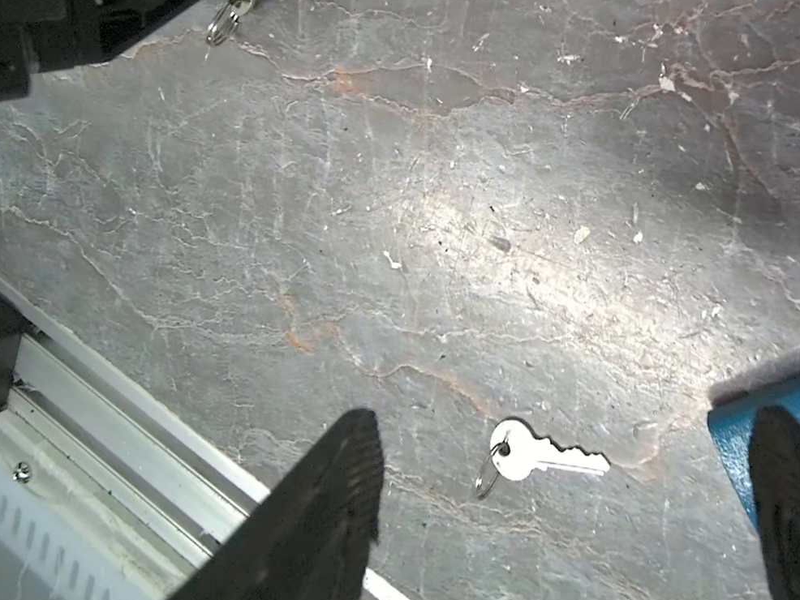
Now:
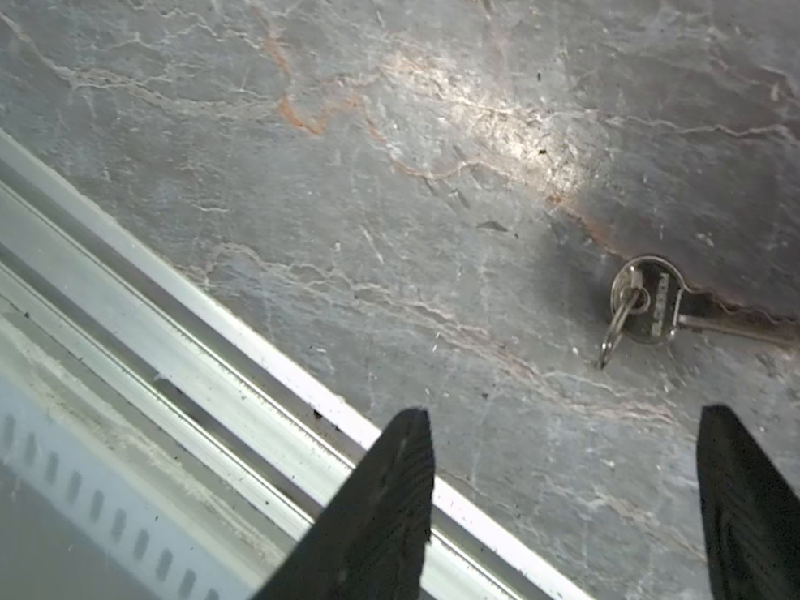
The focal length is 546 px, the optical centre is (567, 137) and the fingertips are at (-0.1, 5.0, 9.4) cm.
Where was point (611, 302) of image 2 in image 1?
[493, 451]
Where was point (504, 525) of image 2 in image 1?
out of view
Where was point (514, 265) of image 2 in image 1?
[434, 430]
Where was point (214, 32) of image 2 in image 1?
[246, 291]
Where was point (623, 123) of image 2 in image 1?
[486, 337]
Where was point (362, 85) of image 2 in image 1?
[335, 320]
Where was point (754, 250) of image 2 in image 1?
[569, 410]
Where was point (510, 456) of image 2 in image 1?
[444, 569]
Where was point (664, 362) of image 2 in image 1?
[530, 489]
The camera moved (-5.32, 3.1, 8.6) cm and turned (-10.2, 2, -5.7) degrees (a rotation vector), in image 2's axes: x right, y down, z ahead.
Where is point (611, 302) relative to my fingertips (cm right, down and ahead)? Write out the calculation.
Match in image 1: (493, 451)
Lens distortion: small
With the camera's turn undone = (493, 451) rotated by (10.2, -2, 5.7) degrees = (456, 325)
Disparity in x = 456 − 611 = -155 px
Pixels from centre = 456 − 567 = -111 px
Depth = (focal length × move right − pixels from centre × move ahead) ÷ disparity = (546 × (-5.32) − (-111) × 8.6) ÷ (-155) = (-2904.72 − (-954.6)) ÷ (-155) = -1950.12 ÷ (-155) = 12.6 cm
Right of the camera ≈ 1.0 cm
Down from the camera ≈ 3.6 cm
Offset = (right, down, depth) − fingertips = (1.0, 3.6, 12.6) − (-0.1, 5.0, 9.4) = (1.1, -1.4, 3.2) cm
Is that point where the fingertips would close? no
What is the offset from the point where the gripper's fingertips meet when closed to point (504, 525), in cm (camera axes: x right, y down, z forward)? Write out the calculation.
Match in image 1: out of view, so can't triangulate
Depth by eye ≈ 15.0 cm
Right of the camera ≈ -1.7 cm
Down from the camera ≈ 10.0 cm
Offset = (right, down, depth) − fingertips = (-1.7, 10.0, 15.0) − (-0.1, 5.0, 9.4) = (-1.6, 5.0, 5.6) cm
Is that point where the fingertips would close? no
